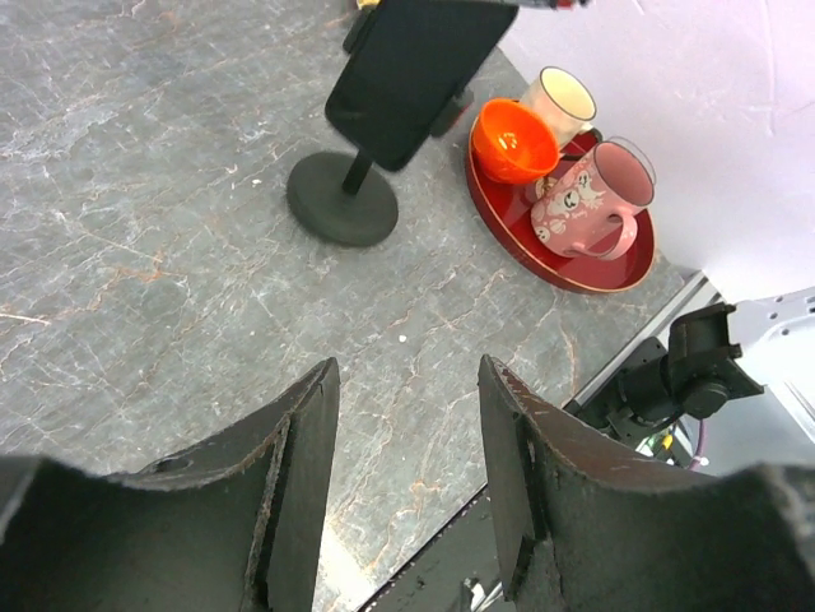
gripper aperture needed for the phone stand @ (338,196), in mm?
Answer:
The phone stand @ (338,196) measures 108 mm across.
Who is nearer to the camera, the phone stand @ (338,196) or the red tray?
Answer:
Looking at the phone stand @ (338,196) and the red tray, what sits nearer the lens is the phone stand.
